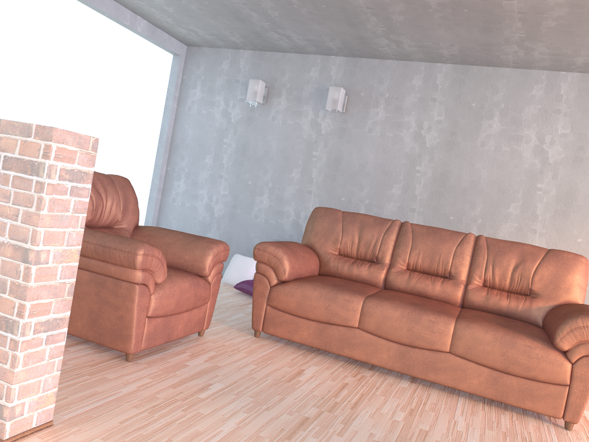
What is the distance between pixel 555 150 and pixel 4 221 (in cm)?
423

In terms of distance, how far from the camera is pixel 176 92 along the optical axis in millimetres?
5765

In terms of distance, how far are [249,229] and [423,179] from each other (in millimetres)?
1870

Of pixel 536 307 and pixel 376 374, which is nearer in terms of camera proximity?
pixel 376 374

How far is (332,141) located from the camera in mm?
5128

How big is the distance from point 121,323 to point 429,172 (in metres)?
3.22

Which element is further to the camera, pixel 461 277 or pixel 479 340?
pixel 461 277

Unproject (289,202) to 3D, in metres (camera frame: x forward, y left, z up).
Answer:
(5.28, 0.06, 0.19)

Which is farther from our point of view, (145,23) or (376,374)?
(145,23)

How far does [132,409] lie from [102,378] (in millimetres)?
330

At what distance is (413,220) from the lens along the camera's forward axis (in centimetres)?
481

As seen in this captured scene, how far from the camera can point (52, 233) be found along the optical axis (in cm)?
170

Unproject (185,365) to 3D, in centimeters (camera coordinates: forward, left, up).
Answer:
(271, 58, -77)

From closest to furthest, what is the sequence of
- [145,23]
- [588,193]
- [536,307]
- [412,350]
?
[412,350] < [536,307] < [588,193] < [145,23]

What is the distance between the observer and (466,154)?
15.3ft

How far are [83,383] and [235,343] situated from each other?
115 centimetres

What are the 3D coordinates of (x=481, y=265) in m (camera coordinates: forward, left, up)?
(3.61, -1.32, -0.31)

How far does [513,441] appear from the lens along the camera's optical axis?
2491 millimetres

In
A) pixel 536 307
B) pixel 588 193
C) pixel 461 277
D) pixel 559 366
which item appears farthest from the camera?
pixel 588 193

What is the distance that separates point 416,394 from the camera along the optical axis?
115 inches

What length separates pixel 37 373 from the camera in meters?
1.76

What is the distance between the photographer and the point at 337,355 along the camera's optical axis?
3.41 meters

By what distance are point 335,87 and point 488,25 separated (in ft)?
5.28
